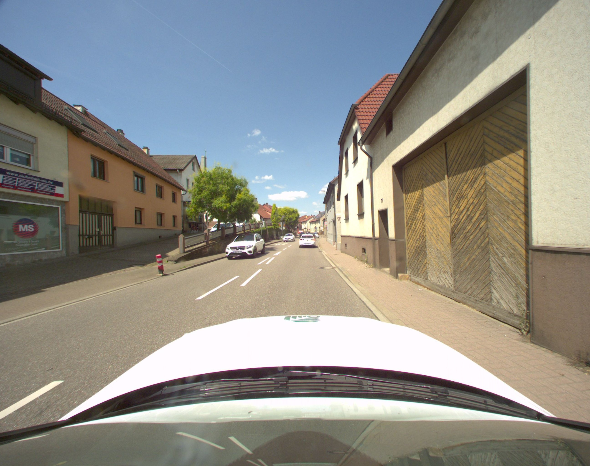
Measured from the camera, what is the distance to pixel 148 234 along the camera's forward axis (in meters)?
18.6

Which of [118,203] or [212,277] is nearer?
[212,277]

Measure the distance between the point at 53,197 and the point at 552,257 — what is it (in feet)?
55.2

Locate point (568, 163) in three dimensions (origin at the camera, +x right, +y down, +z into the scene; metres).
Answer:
(2.82, -0.71, 2.31)

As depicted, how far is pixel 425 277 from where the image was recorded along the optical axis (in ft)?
18.7

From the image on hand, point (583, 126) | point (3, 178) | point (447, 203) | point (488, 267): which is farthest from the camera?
point (3, 178)

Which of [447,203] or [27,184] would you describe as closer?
[447,203]

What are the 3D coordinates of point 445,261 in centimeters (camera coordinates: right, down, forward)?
(328, 66, 496)

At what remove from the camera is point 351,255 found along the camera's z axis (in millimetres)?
12815

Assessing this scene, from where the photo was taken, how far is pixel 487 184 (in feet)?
12.1

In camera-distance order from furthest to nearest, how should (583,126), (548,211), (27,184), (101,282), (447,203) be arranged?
(27,184) → (101,282) → (447,203) → (548,211) → (583,126)

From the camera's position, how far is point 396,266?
672 centimetres

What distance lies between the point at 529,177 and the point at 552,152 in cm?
33

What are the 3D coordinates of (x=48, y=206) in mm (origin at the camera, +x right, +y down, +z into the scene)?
(-12522, -1228, 11030)

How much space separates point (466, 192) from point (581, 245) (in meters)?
2.18

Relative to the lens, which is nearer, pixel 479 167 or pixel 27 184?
pixel 479 167

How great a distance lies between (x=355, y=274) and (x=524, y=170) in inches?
215

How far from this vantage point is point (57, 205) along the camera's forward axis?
10.9 meters

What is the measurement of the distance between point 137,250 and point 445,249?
16991mm

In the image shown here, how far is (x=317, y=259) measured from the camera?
1337cm

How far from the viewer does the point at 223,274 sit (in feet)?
28.1

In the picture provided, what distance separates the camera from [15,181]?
9084 millimetres

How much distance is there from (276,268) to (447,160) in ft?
23.6
